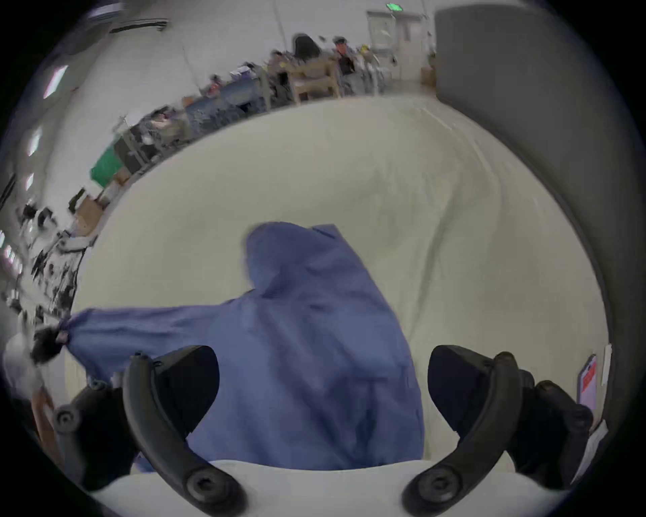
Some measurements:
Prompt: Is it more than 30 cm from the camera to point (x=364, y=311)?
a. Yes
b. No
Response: b.

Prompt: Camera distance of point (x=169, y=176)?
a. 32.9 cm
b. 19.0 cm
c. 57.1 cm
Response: c.

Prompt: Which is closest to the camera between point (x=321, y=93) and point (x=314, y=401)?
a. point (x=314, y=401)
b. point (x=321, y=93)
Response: a.

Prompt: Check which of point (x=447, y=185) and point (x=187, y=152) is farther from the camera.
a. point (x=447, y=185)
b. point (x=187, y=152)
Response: b.

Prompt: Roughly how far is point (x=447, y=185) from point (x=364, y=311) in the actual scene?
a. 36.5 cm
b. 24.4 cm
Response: b.

